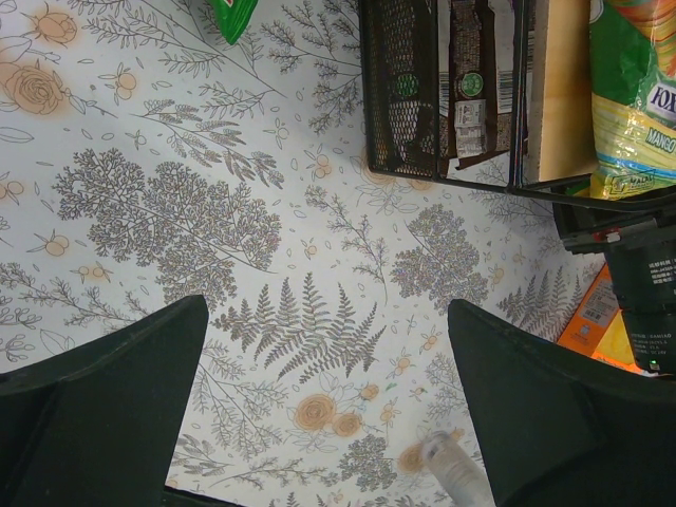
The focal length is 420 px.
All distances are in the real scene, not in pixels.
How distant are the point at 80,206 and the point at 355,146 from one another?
0.201 m

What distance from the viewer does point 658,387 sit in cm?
7.1

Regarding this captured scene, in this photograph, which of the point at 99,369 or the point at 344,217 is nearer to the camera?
the point at 99,369

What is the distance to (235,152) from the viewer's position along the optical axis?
29.8 centimetres

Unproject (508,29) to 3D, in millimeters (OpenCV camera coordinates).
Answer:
(136, -173, 311)

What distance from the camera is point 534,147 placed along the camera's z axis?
183 millimetres

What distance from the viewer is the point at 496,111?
1.054ft

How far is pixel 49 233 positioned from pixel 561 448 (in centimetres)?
30.6

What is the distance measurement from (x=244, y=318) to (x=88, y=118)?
0.179m

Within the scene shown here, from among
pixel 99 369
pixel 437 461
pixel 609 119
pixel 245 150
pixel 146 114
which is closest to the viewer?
pixel 99 369

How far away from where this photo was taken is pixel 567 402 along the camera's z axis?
0.244 ft

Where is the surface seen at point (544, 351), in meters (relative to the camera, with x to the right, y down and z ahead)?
(0.049, 0.021, 0.094)

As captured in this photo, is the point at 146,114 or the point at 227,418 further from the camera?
the point at 227,418

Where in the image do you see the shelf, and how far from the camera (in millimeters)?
(401,95), 296 millimeters

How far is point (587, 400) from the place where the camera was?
0.226 feet

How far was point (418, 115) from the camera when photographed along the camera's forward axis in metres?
0.299

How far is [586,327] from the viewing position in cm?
45.7
